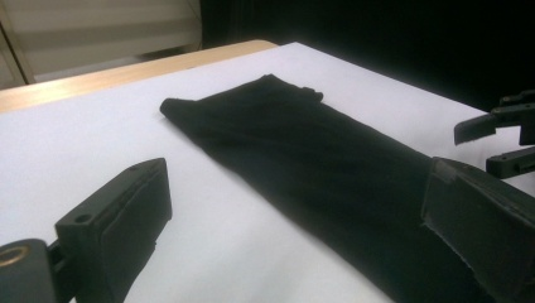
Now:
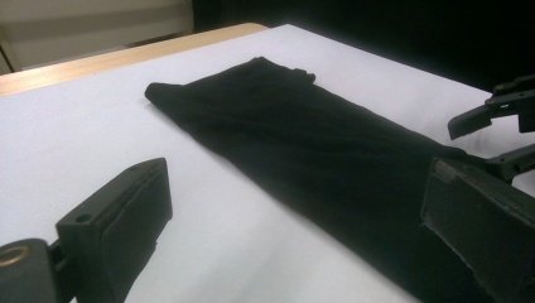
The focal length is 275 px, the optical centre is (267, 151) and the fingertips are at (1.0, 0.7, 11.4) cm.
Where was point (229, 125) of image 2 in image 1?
[240, 141]
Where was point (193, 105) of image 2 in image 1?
[206, 120]
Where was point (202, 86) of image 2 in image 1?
[214, 102]
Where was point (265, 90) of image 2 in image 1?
[275, 107]
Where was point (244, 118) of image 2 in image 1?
[254, 134]
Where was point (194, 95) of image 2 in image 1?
[207, 111]
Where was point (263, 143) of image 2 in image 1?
[272, 159]
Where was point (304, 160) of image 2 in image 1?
[311, 177]
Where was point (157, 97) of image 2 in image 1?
[171, 112]
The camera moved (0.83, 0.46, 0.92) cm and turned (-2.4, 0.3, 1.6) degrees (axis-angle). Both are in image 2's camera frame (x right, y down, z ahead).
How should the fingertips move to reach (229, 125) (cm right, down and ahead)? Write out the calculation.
In image 1: (240, 141)
Lens distortion: small
Corrected for the turn = (240, 141) rotated by (2.4, -0.3, -1.6) degrees = (238, 130)
Parallax in x = 238 - 229 = 9 px, too small to triangulate
Depth ≈ 26.4 cm
Right of the camera = (x - centre x) × depth / focal length = (229 - 267) × 26.4 / 275 = -3.6 cm
Down from the camera = (y - centre y) × depth / focal length = (125 - 151) × 26.4 / 275 = -2.5 cm
From the fingertips = (right, down, depth) - fingertips = (-3.6, -2.5, 26.4) - (1.0, 0.7, 11.4) = (-4.6, -3.2, 15.0) cm
Is that point where the fingertips would close? no
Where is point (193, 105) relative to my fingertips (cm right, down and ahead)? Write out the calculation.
In image 1: (206, 120)
Lens distortion: small
Corrected for the turn = (206, 120) rotated by (2.4, -0.3, -1.6) degrees = (203, 110)
Parallax in x = 203 - 193 = 10 px
Pixels from centre = 203 - 267 = -64 px
Depth = (focal length × move right - pixels from centre × move ahead) / parallax = (275 × 0.83 - (-64) × 0.92) / 10 = (228.25 - (-58.88)) / 10 = 287.13 / 10 = 28.7 cm
Right of the camera = (x - centre x) × depth / focal length = (193 - 267) × 28.7 / 275 = -7.7 cm
Down from the camera = (y - centre y) × depth / focal length = (105 - 151) × 28.7 / 275 = -4.8 cm
From the fingertips = (right, down, depth) - fingertips = (-7.7, -4.8, 28.7) - (1.0, 0.7, 11.4) = (-8.7, -5.5, 17.3) cm
Is that point where the fingertips would close? no
